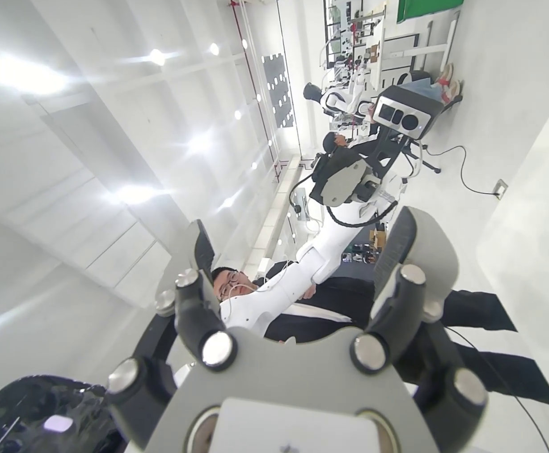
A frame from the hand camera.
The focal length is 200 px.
From the camera's point of view, how much farther is the point at [144, 112] than the green panel at [432, 2]? Tell me briefly. -> 2.58 m, approximately.
Work out how far the point at [117, 274] is from the camera's viewpoint. Tell me briefly. -> 4.43 m.
How far is the green panel at [432, 2] from the point at [105, 70]? Tell me briefly. -> It's about 4.71 m.
Report the depth value at the point at [84, 112]. Tell me briefly. -> 3.48 m or so.
Range to the point at [105, 329]? Tell me briefly. -> 4.35 m from the camera.
